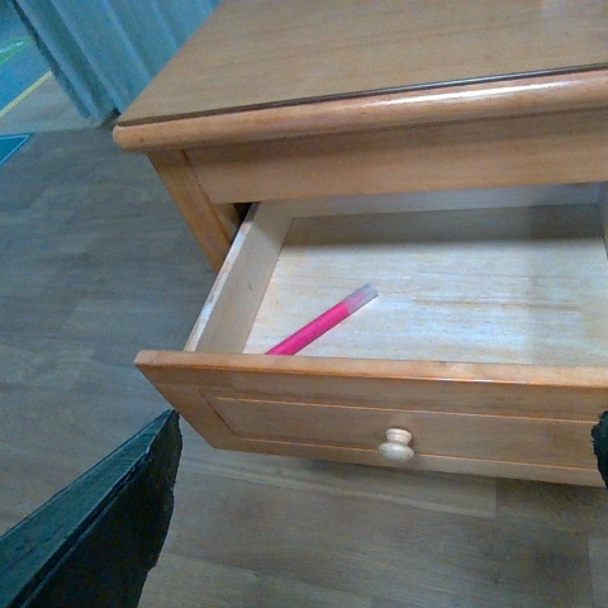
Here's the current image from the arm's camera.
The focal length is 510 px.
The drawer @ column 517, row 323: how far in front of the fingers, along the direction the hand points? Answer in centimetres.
Around 28.8 centimetres to go.
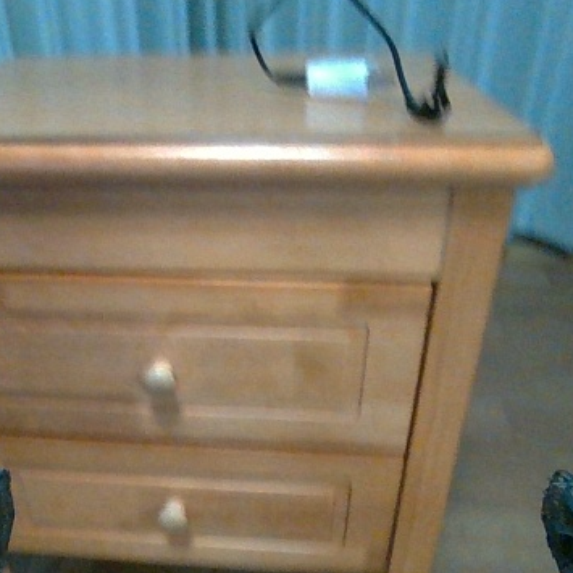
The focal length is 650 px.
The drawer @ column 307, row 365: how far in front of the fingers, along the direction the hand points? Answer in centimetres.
Around 31.6 centimetres to go.
